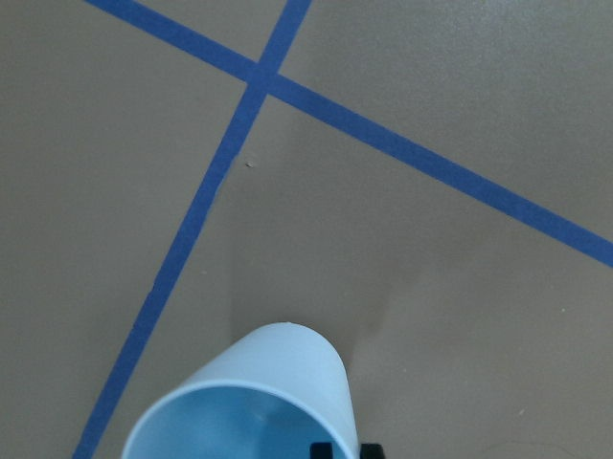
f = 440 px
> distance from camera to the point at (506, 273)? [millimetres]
approx. 205 mm
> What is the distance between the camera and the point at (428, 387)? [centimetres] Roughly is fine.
approx. 21 cm
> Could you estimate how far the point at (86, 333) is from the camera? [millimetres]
approx. 220 mm
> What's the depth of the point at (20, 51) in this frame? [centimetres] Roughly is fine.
approx. 20 cm
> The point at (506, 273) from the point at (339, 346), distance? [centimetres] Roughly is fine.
approx. 9 cm
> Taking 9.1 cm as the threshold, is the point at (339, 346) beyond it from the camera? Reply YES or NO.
YES
